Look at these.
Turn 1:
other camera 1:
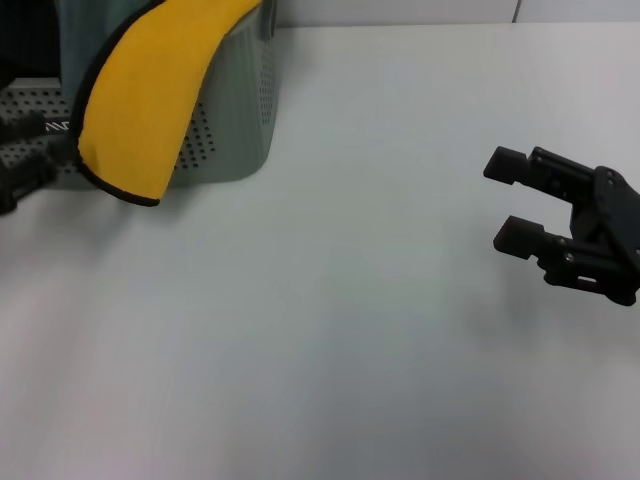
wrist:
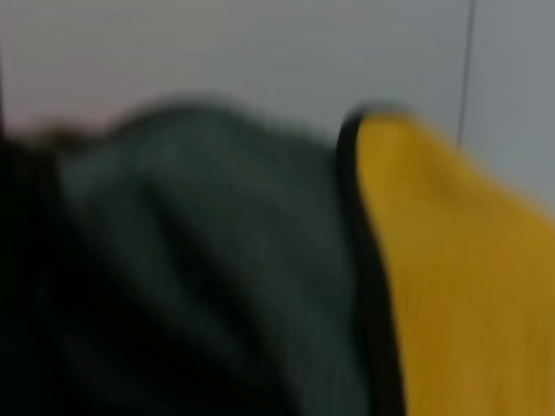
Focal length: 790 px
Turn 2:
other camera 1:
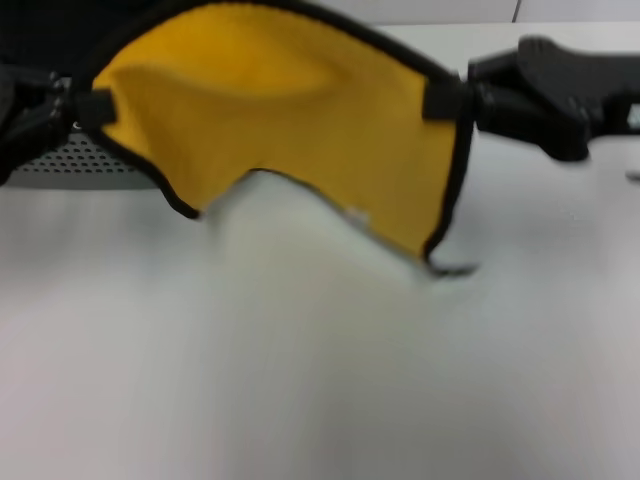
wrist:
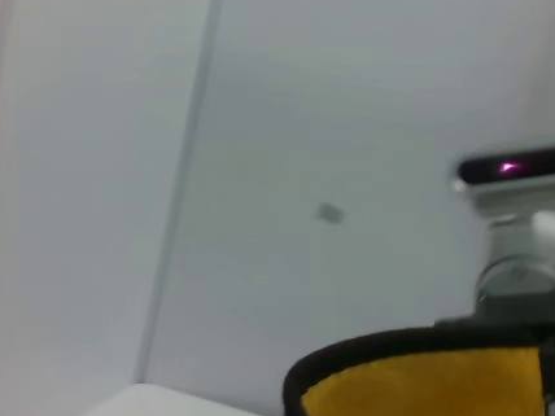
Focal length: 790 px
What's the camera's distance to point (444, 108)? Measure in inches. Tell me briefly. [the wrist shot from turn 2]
Estimated at 33.9 inches.
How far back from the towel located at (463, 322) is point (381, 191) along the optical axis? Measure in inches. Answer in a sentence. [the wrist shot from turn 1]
It's 3.4 inches farther away.
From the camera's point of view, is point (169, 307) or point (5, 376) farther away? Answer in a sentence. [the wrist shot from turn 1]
It's point (169, 307).
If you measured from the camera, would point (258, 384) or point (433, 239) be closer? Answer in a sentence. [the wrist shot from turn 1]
Pretty sure it's point (258, 384).
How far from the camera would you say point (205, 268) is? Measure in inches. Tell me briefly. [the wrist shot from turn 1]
About 9.6 inches.
